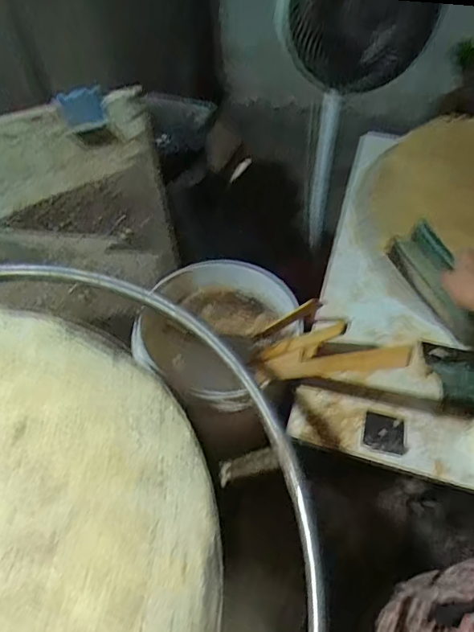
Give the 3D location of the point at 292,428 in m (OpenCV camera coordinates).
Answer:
(0.082, 0.165, 0.697)

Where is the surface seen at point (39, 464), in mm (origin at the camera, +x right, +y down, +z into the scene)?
(-207, 156, 500)

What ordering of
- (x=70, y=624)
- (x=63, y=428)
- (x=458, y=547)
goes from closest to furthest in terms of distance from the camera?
1. (x=70, y=624)
2. (x=63, y=428)
3. (x=458, y=547)

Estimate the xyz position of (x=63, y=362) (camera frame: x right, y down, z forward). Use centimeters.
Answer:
(-20.8, 5.5, 57.0)

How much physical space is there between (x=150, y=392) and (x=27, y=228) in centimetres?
48.9

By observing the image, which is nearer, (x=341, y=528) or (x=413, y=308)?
(x=413, y=308)

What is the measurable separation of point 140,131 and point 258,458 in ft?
1.95

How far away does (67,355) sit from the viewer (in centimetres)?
57.4

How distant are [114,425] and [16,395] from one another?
0.13 metres

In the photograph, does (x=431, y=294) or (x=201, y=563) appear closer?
(x=201, y=563)

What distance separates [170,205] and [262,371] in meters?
0.40

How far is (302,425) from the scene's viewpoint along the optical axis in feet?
2.30

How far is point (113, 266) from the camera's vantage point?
3.113 ft

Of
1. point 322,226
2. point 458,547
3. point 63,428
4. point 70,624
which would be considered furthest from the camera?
point 322,226

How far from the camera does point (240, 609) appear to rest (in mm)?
1150

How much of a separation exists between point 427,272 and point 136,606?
0.56m

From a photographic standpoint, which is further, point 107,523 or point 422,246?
point 422,246

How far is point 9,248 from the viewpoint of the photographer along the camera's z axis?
2.831 feet

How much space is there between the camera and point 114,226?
2.970ft

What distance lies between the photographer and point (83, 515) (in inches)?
18.39

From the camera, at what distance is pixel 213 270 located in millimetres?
916

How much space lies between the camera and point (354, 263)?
91.7 cm

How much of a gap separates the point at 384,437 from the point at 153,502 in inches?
14.61
